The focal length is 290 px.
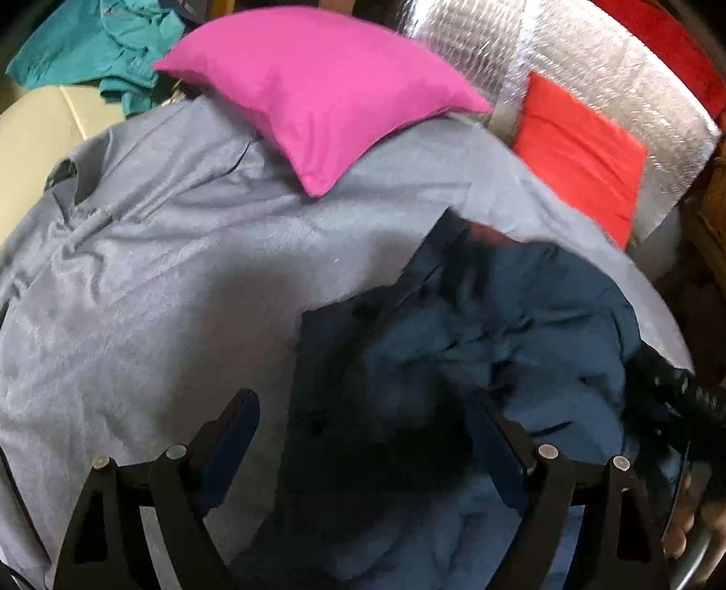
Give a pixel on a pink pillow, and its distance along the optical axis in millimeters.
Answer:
[313, 90], 215 millimeters

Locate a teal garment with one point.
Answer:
(101, 43)

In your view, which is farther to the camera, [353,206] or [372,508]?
[353,206]

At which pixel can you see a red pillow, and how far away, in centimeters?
(581, 156), 48.5 centimeters

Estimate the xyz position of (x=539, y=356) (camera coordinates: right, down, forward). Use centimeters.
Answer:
(9.5, 3.2, 13.3)

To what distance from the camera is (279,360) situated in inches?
7.02

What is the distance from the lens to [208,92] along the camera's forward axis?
0.898 ft

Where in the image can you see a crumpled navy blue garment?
[478, 349]

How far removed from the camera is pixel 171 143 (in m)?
0.27

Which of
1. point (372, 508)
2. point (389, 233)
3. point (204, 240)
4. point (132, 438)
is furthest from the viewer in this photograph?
point (389, 233)

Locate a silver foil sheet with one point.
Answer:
[596, 52]

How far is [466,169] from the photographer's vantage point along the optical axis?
0.36m

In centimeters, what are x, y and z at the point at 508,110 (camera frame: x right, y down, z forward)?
(40.1, -52.0, 61.0)

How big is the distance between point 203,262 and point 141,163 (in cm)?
20.1

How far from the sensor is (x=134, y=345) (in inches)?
6.37

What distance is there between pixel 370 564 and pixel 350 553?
0.01 m

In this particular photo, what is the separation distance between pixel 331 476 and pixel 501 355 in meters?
0.10

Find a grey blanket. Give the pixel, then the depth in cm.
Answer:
(162, 274), 19.8 cm

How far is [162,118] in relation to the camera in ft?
0.85

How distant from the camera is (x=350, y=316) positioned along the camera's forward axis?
17.2 centimetres

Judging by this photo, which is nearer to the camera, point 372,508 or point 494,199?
point 372,508

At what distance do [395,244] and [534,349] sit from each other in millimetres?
164

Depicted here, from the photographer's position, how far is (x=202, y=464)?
60mm
